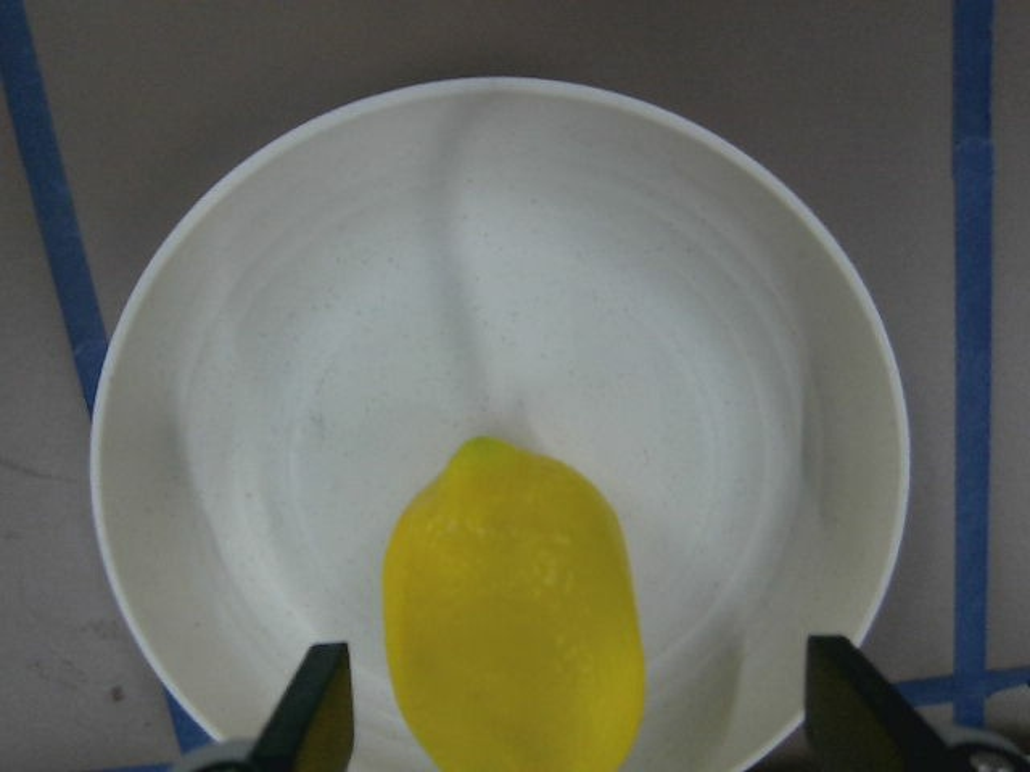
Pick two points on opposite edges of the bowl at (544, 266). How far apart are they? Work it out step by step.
Actual size ≈ 19.3 cm
Edges: (95, 425), (905, 425)
Apparent size = 905 - 95 = 810 px
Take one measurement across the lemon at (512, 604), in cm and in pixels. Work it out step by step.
Actual size ≈ 5.7 cm
Edges: (385, 604), (634, 604)
Apparent size = 634 - 385 = 249 px
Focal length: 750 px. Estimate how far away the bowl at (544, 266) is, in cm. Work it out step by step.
Distance = focal length * actual size / apparent size = 750 * 19.3 / 810 = 17.9 cm
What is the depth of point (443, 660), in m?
0.162
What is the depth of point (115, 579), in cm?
18.4
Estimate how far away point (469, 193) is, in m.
0.185
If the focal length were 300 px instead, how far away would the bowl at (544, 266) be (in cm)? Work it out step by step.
Distance = focal length * actual size / apparent size = 300 * 19.3 / 810 = 7.1 cm
